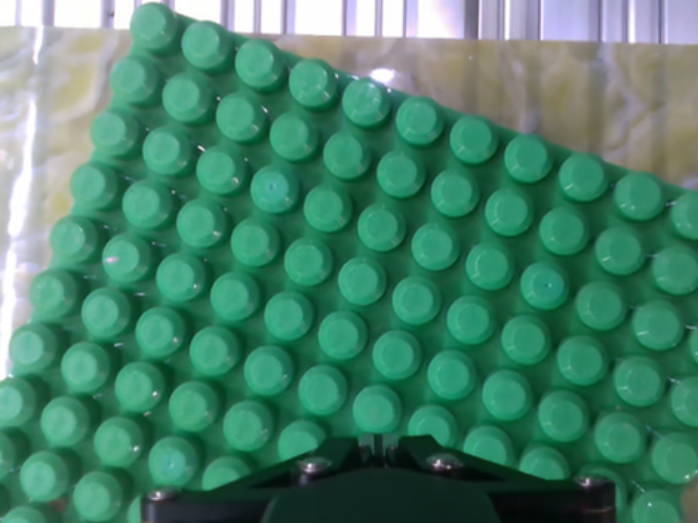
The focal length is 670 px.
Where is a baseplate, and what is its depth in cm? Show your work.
Position in the image: (351, 265)
Opposite edges: (51, 265), (684, 484)
Span in pixels = sqrt((684 - 51)^2 + (484 - 265)^2) = 670 px
True span: about 36.6 cm
Depth = focal length * true span / span in pixels = 670 * 36.6 / 670 = 36.6 cm
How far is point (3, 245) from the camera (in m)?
0.436
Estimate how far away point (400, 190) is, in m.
0.369
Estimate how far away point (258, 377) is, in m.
0.365
